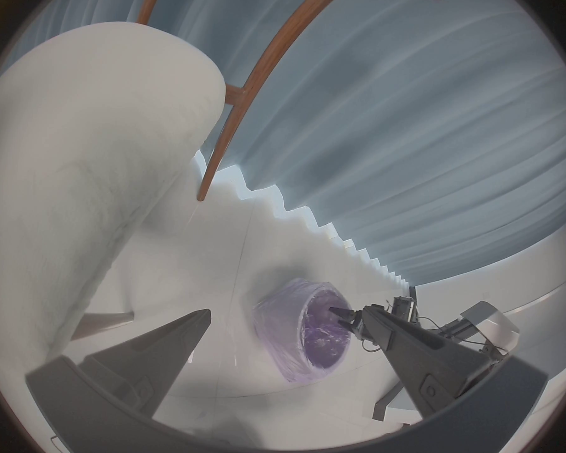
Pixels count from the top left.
How far apart are the spot at column 297, row 325 and the spot at column 148, row 301 in real space, point to point (cm)? Digits only.

39.1

How far apart are the spot at column 393, row 247 and the spot at column 204, row 349 in real space, point to point (cm)? Digits only.

120.1

How far apart are the spot at column 135, row 237 and the spot at column 234, row 335 in real space, point to point (cm)? Digits only.

41.5

Has the spot at column 393, row 247 got more than 200 cm of space between it and the camera? Yes or no?

No.

Looking at this photo, what's the depth of the spot at column 297, row 325 (cm)? Digits only.

32.0

Is the spot at column 204, row 349 out past 20 cm from the camera? Yes or no?

Yes.

Please report the distance between the lens and the spot at column 142, row 240. In cm, please. Digits only.

37.2

What distance separates the spot at column 234, row 335 from the camera (cm)? Digits only.

43.6

